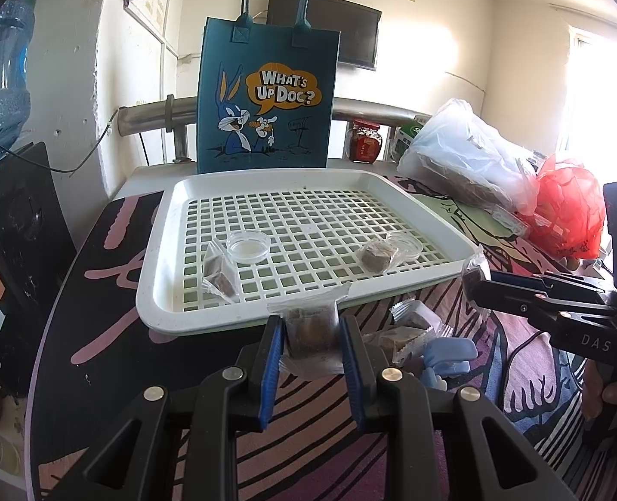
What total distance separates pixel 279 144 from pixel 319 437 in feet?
1.548

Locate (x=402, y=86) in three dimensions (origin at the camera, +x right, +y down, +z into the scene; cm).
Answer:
(68.7, -121.6, 158.9)

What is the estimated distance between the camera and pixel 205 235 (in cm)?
25.5

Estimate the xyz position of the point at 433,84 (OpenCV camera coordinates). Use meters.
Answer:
(1.002, -1.348, 1.646)

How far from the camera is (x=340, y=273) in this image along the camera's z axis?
0.228m

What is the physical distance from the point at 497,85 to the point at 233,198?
8.952 ft

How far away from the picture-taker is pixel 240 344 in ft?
0.558

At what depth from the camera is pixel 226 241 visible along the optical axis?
0.233 metres

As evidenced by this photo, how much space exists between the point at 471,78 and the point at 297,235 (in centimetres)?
260.3

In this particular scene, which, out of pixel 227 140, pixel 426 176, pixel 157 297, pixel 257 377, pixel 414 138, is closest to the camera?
pixel 257 377

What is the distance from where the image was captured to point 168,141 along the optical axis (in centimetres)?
92.2

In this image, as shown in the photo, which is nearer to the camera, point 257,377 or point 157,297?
point 257,377

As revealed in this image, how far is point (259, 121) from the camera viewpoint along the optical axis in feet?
1.448

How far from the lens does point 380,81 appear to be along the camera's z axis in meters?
1.526

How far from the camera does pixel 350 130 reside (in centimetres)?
58.6

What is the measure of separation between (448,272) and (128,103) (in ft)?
2.178

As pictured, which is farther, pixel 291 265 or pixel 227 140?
pixel 227 140

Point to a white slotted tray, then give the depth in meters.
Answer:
(153, 307), 0.141 meters
